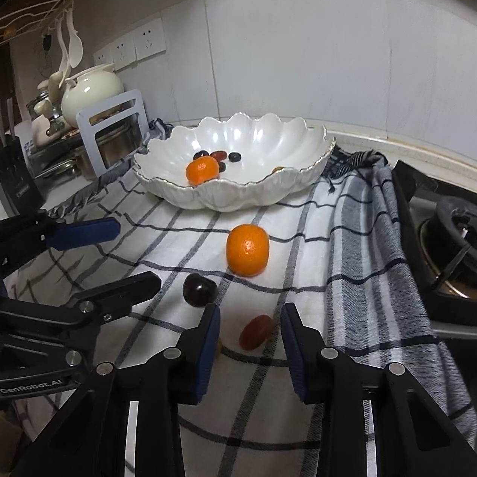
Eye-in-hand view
Real-world size, the small red oval fruit at (260, 326) vs the orange fruit at (247, 243): the larger one is the orange fruit.
Considering only the image's vertical axis, the way the small red oval fruit at (260, 326) lies from the orange fruit at (247, 243) is down.
The depth of the small red oval fruit at (260, 326) relative to the white scalloped ceramic bowl at (268, 144), from the camera's perspective: closer.
Considering only the image's vertical axis, the way the small red oval fruit at (260, 326) lies from the white scalloped ceramic bowl at (268, 144) is down.
Judged by distance to the camera, the orange fruit at (247, 243) versus the white scalloped ceramic bowl at (268, 144) is closer.
